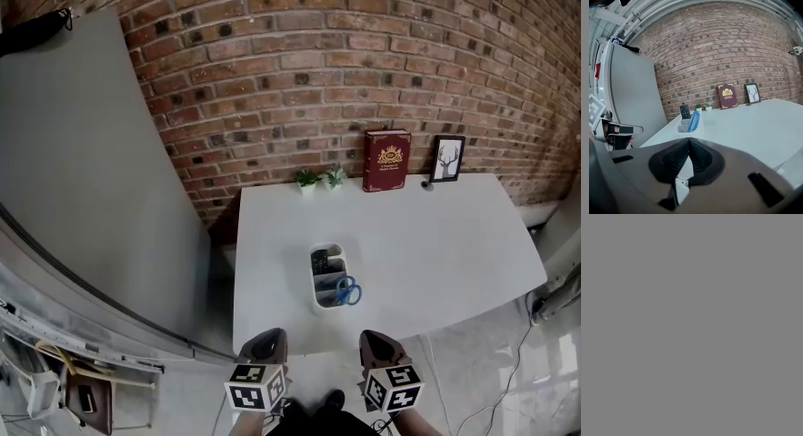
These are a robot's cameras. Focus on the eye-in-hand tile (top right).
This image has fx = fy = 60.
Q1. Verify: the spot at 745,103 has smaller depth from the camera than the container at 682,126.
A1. Nope.

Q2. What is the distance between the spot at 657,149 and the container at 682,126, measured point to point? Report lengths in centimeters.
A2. 19.0

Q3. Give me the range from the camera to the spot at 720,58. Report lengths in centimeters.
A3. 53.7

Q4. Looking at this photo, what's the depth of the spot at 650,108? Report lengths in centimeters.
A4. 52.7

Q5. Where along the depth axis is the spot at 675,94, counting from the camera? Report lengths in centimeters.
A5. 71.0

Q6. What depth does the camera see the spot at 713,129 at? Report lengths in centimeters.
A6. 32.3

